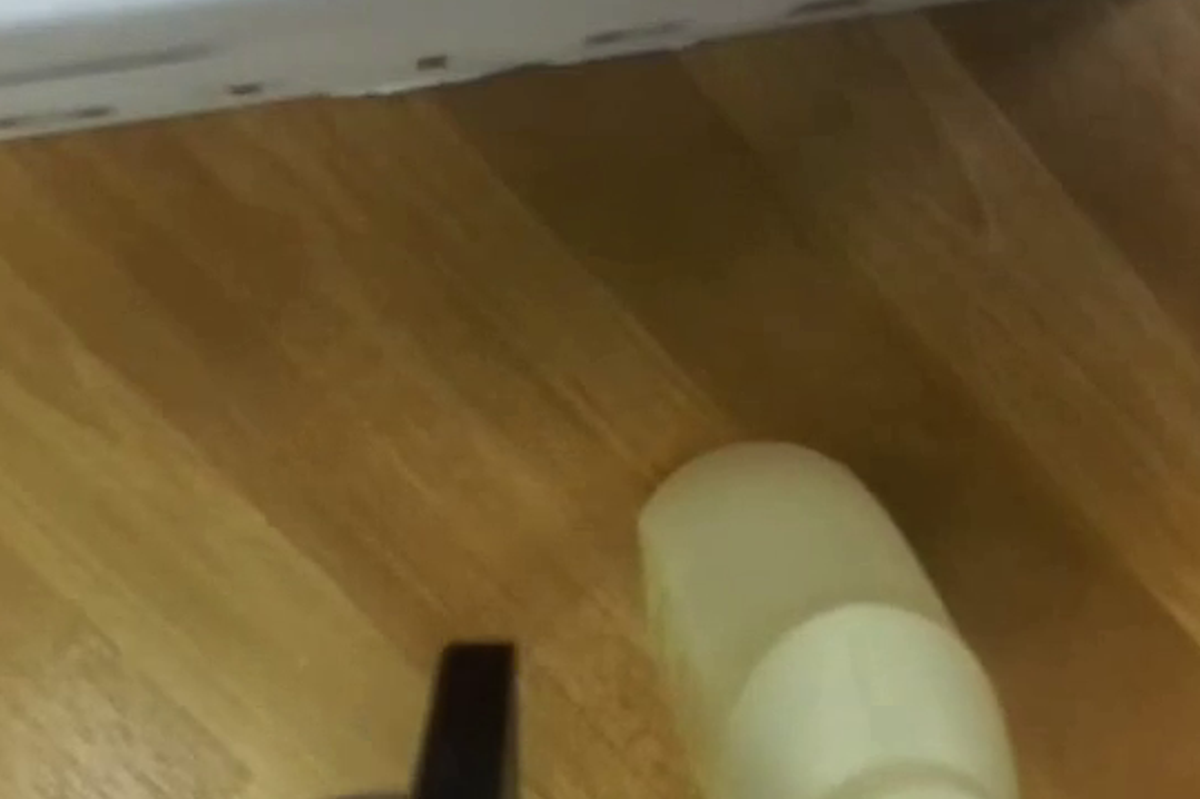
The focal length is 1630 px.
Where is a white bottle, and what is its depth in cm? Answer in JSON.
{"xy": [833, 702], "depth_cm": 14.1}
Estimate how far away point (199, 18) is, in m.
0.10
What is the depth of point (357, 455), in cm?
21.0
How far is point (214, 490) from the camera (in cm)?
21.0
